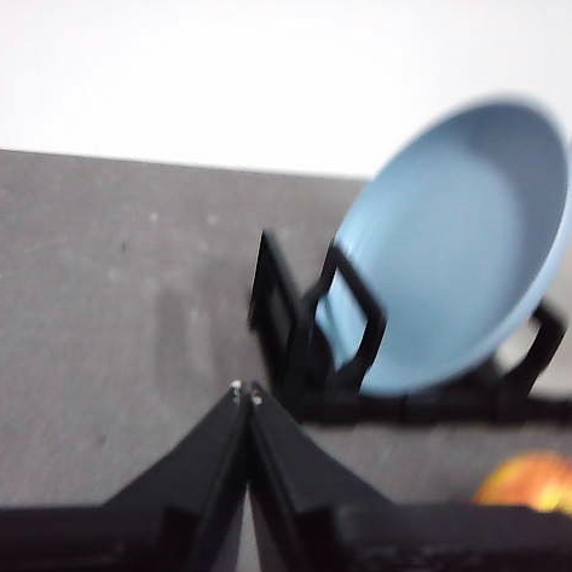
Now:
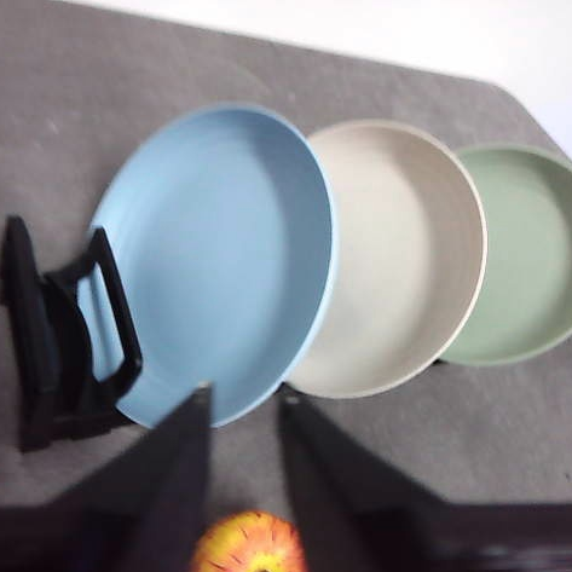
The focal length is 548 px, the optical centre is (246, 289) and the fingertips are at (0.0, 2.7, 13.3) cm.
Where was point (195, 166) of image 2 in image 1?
[424, 182]
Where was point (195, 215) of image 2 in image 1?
[425, 227]
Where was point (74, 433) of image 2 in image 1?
[322, 416]
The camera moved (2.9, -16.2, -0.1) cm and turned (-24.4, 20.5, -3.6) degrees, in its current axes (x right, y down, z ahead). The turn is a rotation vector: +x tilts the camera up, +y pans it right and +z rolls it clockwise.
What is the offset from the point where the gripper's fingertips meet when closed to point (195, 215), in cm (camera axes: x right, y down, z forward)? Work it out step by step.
Same point in image 1: (425, 227)
Lens distortion: small
Corrected for the turn = (425, 227) rotated by (24.4, -20.5, 3.6) degrees = (243, -22)
Parallax in y = -22 − 215 = -237 px
Pixels from centre = -22 − 289 = -311 px
Depth = (focal length × move down − pixels from centre × move ahead) ÷ parallax = (548 × (-16.2) − (-311) × (-0.1)) ÷ (-237) = (-8877.6 − 31.1) ÷ (-237) = -8908.7 ÷ (-237) = 37.6 cm
Right of the camera = (x − centre x) × depth ÷ focal length = (195 − 246) × 37.6 ÷ 548 = -3.5 cm
Down from the camera = (y − centre y) × depth ÷ focal length = (215 − 289) × 37.6 ÷ 548 = -5.1 cm
From the fingertips = (right, down, depth) − fingertips = (-3.5, -5.1, 37.6) − (0.0, 2.7, 13.3) = (-3.5, -7.8, 24.3) cm
Between the fingers? no
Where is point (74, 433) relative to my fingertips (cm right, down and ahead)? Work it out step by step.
Same point in image 1: (322, 416)
Lens distortion: small
Corrected for the turn = (322, 416) rotated by (24.4, -20.5, 3.6) degrees = (120, 175)
Parallax in y = 175 − 433 = -258 px
Pixels from centre = 175 − 289 = -114 px
Depth = (focal length × move down − pixels from centre × move ahead) ÷ parallax = (548 × (-16.2) − (-114) × (-0.1)) ÷ (-258) = (-8877.6 − 11.4) ÷ (-258) = -8889 ÷ (-258) = 34.5 cm
Right of the camera = (x − centre x) × depth ÷ focal length = (74 − 246) × 34.5 ÷ 548 = -10.8 cm
Down from the camera = (y − centre y) × depth ÷ focal length = (433 − 289) × 34.5 ÷ 548 = 9.1 cm
From the fingertips = (right, down, depth) − fingertips = (-10.8, 9.1, 34.5) − (0.0, 2.7, 13.3) = (-10.8, 6.4, 21.2) cm
Between the fingers? no
